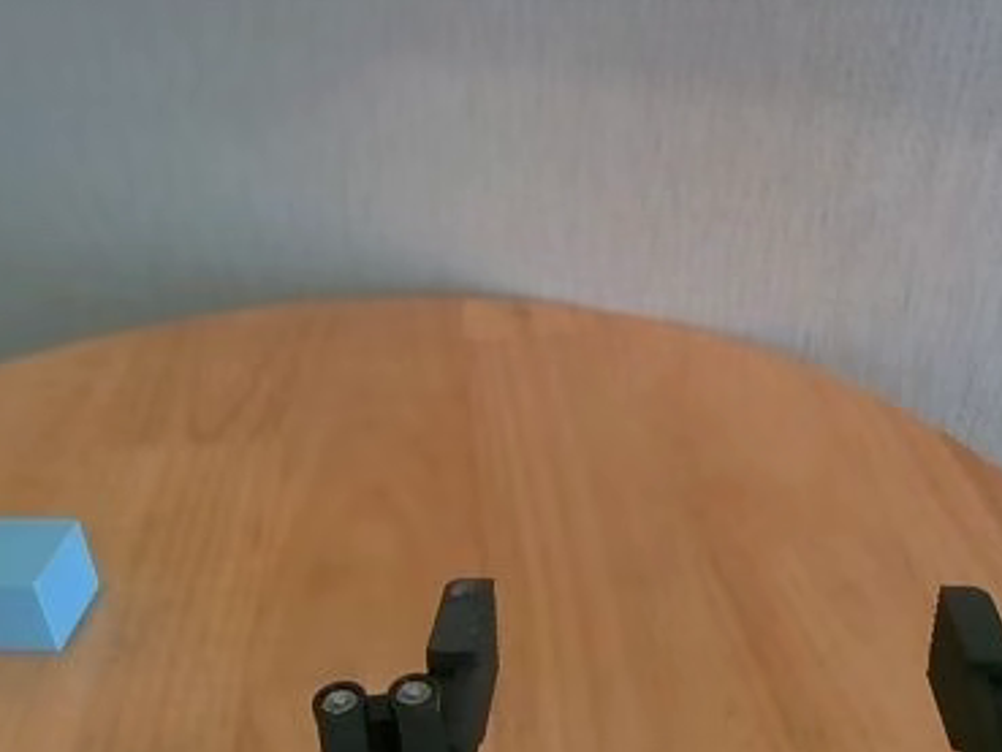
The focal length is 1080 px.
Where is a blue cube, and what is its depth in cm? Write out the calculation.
Position in the image: (23, 585)
Endpoints: (20, 519), (20, 650)
Apparent size = 650 - 519 = 131 px
Actual size: about 4.1 cm
Distance from the camera = focal length * actual size / apparent size = 1080 * 4.1 / 131 = 33.8 cm
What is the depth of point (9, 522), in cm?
34.9
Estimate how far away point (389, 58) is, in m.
0.506
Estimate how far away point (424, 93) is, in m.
0.509
